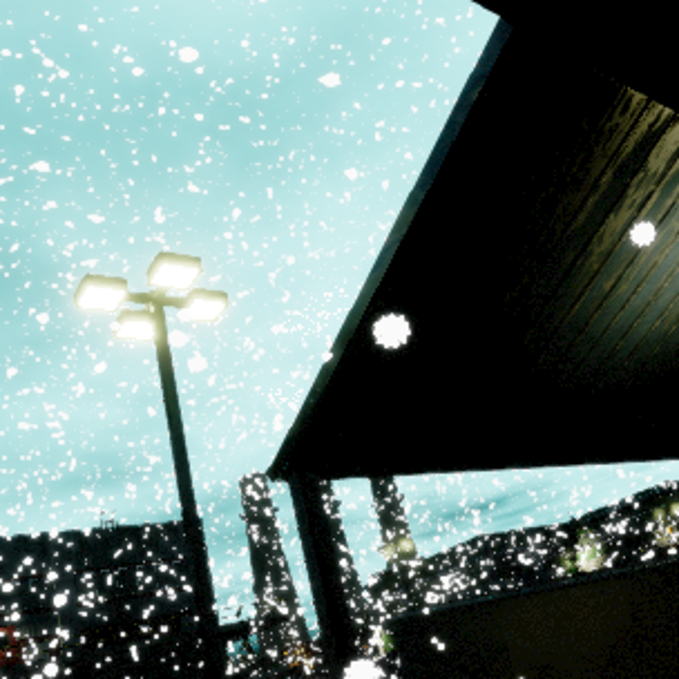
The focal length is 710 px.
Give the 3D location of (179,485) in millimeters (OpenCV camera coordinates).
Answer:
(-2399, 2314, 11237)

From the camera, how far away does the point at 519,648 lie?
50.2ft

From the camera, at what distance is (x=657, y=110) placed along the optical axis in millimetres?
7038

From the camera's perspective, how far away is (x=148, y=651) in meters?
40.5

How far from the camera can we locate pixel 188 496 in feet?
36.5

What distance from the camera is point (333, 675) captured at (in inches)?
290

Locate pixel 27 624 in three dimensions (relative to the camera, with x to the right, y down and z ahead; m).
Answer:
(-16.20, 15.22, 38.47)

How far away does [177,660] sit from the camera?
41229mm

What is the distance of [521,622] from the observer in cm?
1532

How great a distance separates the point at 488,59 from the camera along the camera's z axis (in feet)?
19.7

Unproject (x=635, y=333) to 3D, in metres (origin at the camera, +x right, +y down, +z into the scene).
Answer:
(4.16, -0.06, 9.61)

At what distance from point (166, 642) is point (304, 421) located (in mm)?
35270

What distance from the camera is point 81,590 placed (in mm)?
40743
